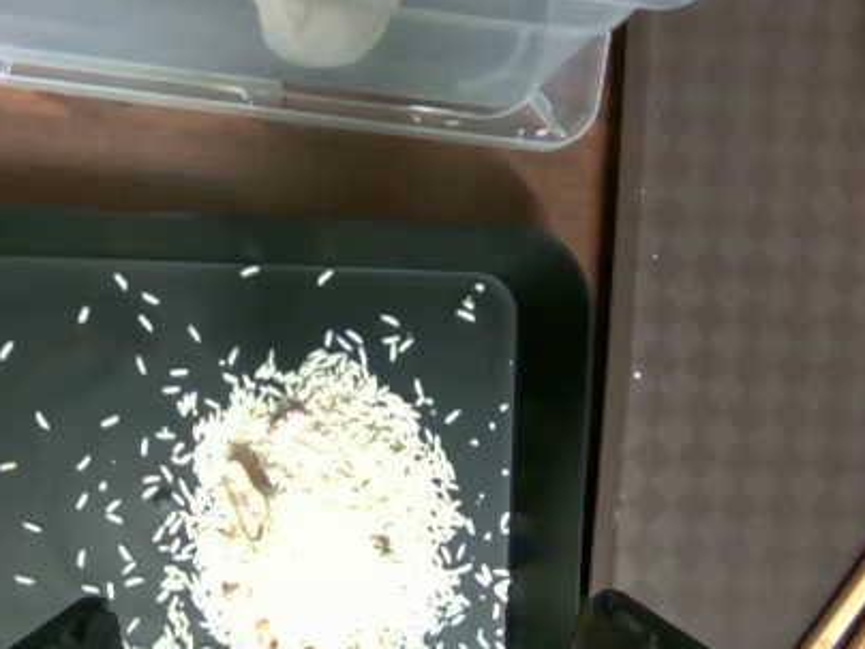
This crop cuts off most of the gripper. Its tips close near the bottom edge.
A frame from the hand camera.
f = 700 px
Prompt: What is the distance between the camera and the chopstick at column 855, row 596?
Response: around 259 mm

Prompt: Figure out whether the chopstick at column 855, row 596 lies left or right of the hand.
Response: right

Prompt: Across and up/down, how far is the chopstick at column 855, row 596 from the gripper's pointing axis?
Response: 193 mm to the right, then 113 mm down

